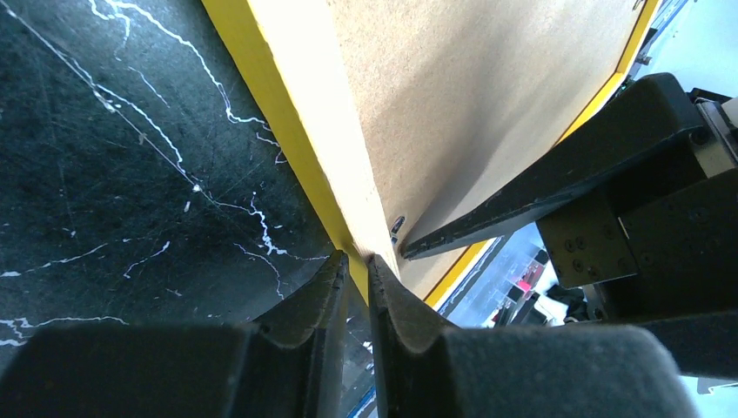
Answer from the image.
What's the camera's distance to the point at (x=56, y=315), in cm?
I'd estimate 8.5 cm.
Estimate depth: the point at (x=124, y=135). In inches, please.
It's 3.0 in away.
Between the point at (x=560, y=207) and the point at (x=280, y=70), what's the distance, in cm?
I get 15.2 cm.
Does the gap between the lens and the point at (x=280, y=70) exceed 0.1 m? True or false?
False.
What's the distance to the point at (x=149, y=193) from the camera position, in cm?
Looks like 8.7 cm.
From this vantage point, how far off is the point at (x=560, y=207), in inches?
That's 7.0 in.
